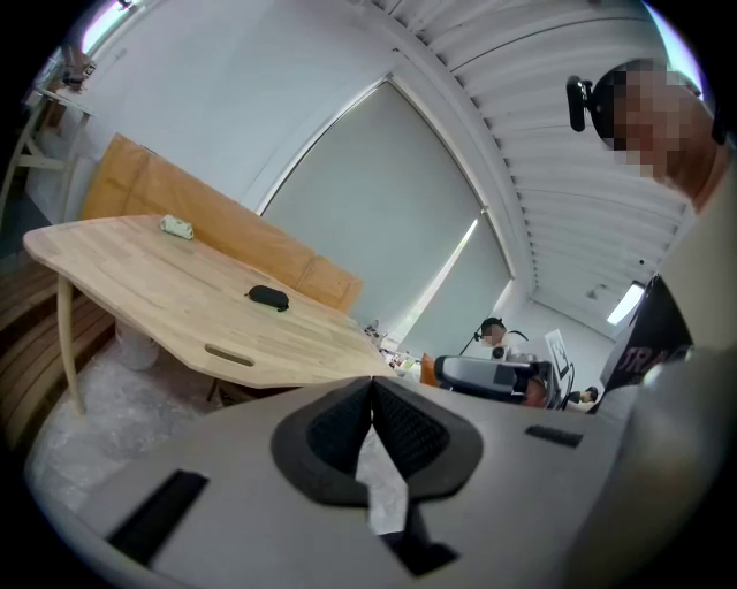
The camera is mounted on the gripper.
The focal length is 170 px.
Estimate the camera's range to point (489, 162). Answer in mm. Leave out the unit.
1313
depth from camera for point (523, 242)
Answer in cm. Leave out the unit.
206.3
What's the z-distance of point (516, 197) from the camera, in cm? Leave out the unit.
156.3
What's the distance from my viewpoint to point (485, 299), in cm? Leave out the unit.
256.5
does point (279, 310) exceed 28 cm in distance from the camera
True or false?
True.
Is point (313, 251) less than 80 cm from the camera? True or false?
False.
